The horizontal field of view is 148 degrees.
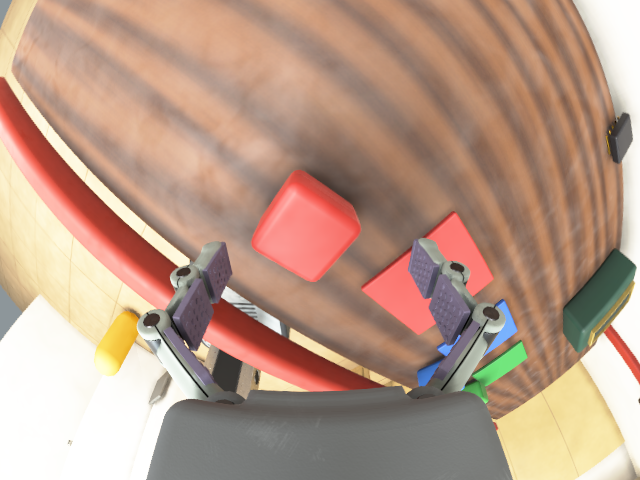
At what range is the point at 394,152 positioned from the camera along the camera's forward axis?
0.153 metres

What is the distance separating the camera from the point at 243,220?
17.5 cm

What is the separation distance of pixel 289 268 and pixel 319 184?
5.5cm

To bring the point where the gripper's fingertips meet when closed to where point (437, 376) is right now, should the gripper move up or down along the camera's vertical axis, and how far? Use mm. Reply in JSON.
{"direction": "down", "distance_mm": 35}

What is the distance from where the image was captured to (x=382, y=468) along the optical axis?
0.098ft

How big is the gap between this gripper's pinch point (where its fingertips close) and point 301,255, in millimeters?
11

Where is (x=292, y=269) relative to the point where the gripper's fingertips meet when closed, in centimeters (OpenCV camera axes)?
(-1.7, 0.9, 0.9)

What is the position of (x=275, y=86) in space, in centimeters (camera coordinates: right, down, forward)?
(-2.7, -9.5, 13.1)

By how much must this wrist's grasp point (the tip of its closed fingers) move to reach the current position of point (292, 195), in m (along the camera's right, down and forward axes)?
(-0.014, -0.032, -0.014)

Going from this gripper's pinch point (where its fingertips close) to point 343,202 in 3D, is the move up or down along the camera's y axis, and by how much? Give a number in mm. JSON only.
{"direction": "up", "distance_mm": 33}

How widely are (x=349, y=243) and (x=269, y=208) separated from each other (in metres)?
0.052

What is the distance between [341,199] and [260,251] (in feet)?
0.198

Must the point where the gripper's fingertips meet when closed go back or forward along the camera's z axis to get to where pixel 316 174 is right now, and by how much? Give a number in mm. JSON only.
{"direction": "forward", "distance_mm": 20}

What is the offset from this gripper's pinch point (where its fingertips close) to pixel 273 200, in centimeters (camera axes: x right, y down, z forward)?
(-3.0, -3.4, 1.5)

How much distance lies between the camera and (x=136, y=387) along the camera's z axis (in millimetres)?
1163

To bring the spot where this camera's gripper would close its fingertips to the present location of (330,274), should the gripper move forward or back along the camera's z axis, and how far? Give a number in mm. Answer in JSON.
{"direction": "forward", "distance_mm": 60}

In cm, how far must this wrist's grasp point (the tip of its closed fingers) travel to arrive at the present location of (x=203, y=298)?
6.7

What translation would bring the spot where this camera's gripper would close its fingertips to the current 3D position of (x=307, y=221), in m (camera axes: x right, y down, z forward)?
(-0.007, -0.019, -0.007)

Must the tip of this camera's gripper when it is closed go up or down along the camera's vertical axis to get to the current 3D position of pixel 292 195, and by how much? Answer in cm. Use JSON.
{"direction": "up", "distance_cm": 3.2}

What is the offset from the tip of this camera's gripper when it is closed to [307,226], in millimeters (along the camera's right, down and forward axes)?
(-7, -17, -6)
